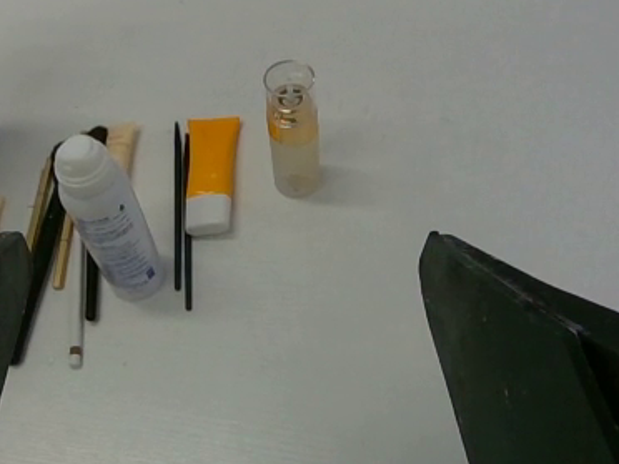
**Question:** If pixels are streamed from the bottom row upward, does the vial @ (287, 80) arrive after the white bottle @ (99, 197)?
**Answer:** yes

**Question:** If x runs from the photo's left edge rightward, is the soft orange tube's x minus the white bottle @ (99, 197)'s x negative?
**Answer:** no

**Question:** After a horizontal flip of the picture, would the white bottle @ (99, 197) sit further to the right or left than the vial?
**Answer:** right

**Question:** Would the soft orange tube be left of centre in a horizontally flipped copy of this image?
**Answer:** no

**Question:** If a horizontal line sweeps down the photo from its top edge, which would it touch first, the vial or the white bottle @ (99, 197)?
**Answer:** the vial

